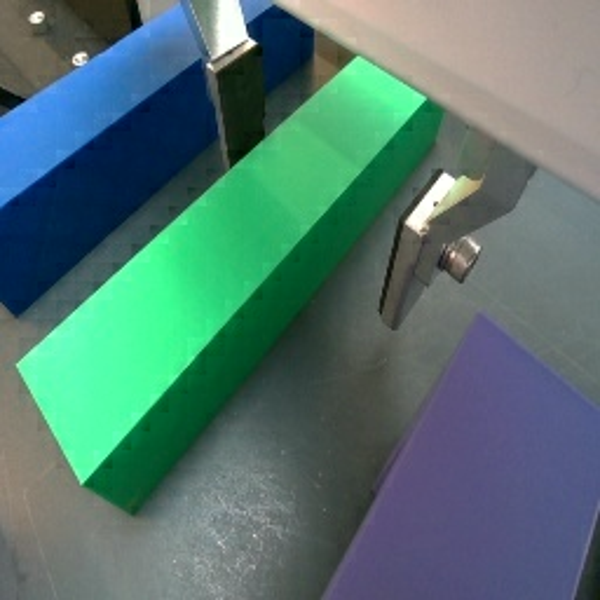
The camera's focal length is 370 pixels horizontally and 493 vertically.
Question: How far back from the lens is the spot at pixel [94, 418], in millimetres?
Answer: Along the camera's viewing axis, the spot at pixel [94, 418] is 101 mm out.

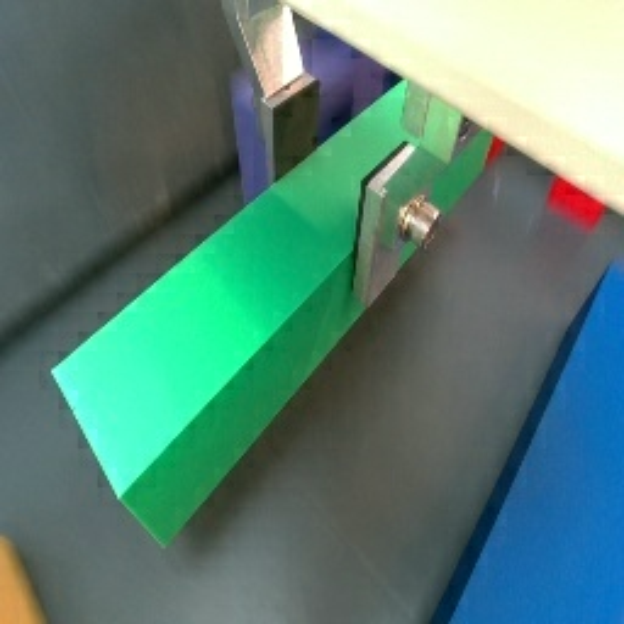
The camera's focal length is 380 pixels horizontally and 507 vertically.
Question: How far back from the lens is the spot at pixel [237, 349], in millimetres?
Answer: Along the camera's viewing axis, the spot at pixel [237, 349] is 128 mm out.

